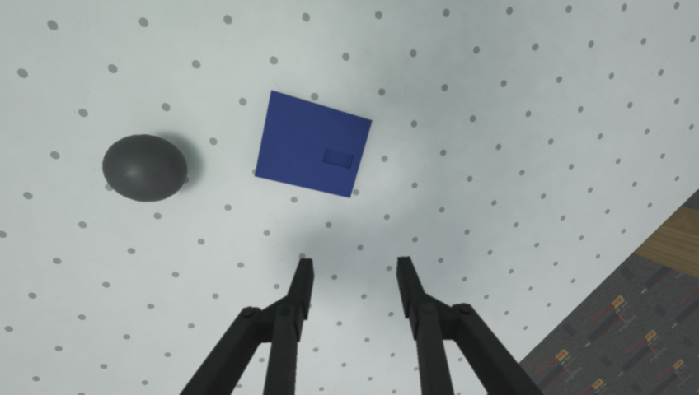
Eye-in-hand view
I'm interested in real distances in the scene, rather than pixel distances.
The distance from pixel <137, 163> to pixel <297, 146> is 3.7 in.
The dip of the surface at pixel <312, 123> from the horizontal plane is 0 deg.
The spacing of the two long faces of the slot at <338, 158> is 0.4 in.
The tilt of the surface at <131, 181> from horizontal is 11 deg.
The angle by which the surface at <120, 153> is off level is 35 deg.
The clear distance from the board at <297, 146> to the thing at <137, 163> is 1.7 in.
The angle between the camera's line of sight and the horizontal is 72 deg.
